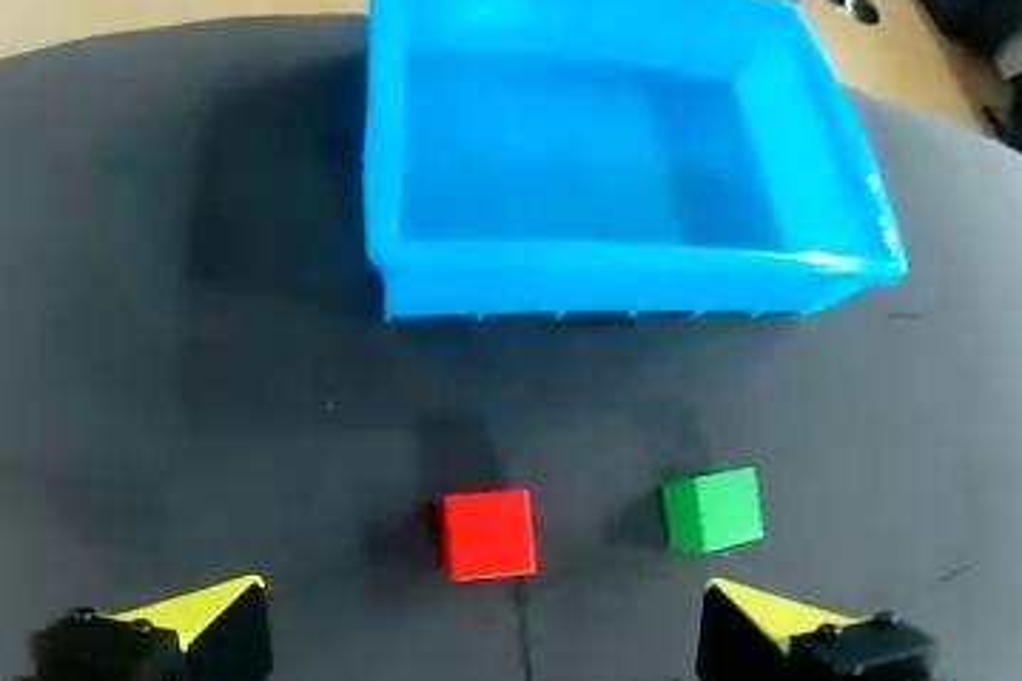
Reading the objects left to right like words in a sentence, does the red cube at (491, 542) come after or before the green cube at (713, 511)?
Before
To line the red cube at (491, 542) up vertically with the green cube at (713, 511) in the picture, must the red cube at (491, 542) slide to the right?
Yes
